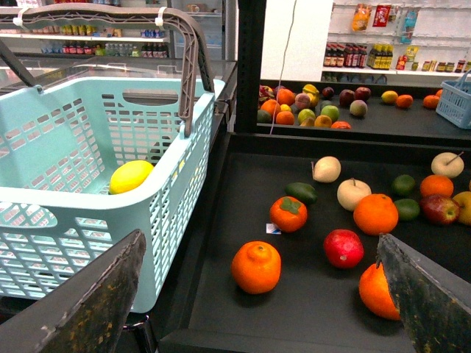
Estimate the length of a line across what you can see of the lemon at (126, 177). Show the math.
Actual span ≈ 7.8 cm
Opposite edges: (109, 190), (149, 163)
Span in the image = √((149 − 109)² + (190 − 163)²) = 48 px
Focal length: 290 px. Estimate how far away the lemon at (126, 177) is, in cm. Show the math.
Distance from the camera = focal length × actual span / span in the image = 290 × 7.8 / 48 = 47.1 cm
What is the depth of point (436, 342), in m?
0.08
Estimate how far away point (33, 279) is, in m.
0.31
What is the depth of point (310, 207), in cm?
77.8
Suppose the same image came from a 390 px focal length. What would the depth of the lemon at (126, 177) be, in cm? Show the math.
Distance from the camera = focal length × actual span / span in the image = 390 × 7.8 / 48 = 63.4 cm
